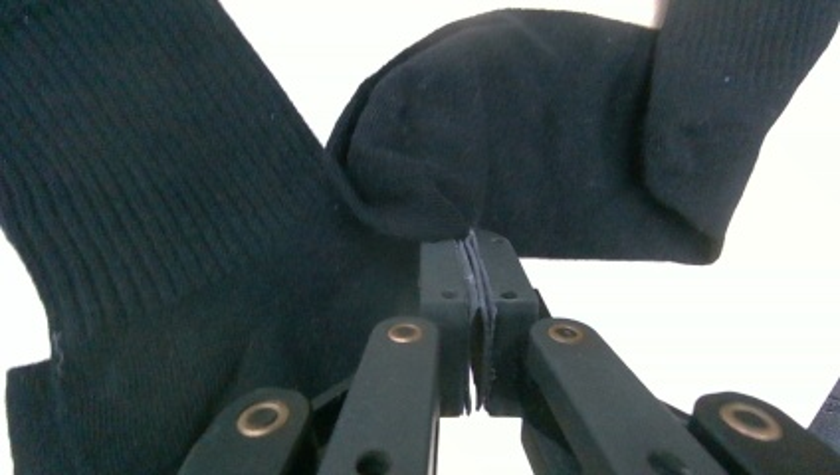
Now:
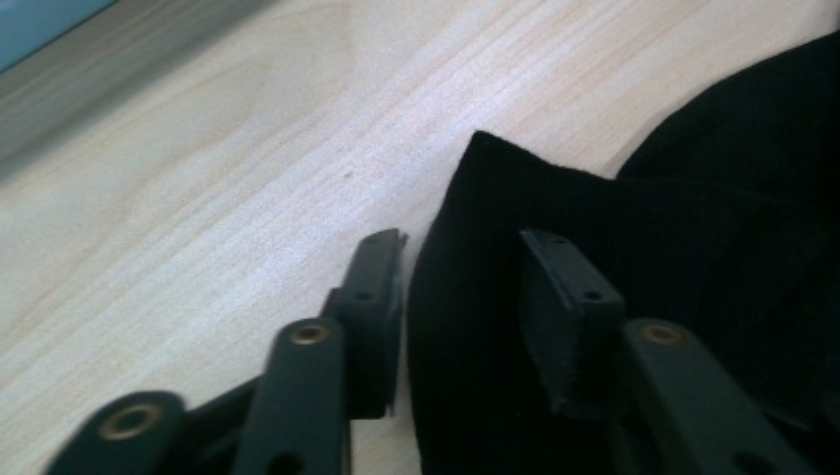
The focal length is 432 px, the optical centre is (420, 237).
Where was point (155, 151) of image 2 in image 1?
out of view
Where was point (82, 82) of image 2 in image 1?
out of view
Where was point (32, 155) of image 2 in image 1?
out of view
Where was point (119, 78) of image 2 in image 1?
out of view
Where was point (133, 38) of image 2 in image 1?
out of view
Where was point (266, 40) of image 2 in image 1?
out of view
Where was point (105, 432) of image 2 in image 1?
on the gripper
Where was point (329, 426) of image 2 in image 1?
on the gripper
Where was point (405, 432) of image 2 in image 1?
out of view
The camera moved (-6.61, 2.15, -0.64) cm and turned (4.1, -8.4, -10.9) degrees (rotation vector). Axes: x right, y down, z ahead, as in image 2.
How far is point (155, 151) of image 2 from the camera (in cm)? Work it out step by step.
Match in image 1: out of view, so can't triangulate
Estimated depth ≈ 12.2 cm
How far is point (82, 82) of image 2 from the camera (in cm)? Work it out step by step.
Match in image 1: out of view, so can't triangulate
Estimated depth ≈ 12.2 cm
